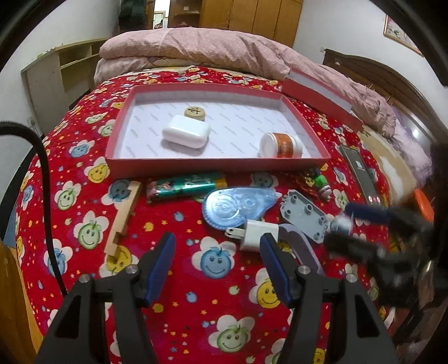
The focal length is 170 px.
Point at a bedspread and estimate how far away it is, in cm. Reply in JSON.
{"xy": [203, 317], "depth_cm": 11.3}
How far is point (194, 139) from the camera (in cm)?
19.1
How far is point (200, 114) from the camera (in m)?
0.226
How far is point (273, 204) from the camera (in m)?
0.175
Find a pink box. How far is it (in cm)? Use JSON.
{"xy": [240, 114], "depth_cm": 26.5}
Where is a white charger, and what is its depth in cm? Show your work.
Pixel: (249, 235)
Opposite edges: (249, 251), (253, 220)
Apparent size = √((253 − 249)² + (251 − 220)²) = 31 px
Real size ≈ 2.6 cm
Depth = focal length × real size ÷ apparent size = 170 × 2.6 ÷ 31 = 14.3 cm
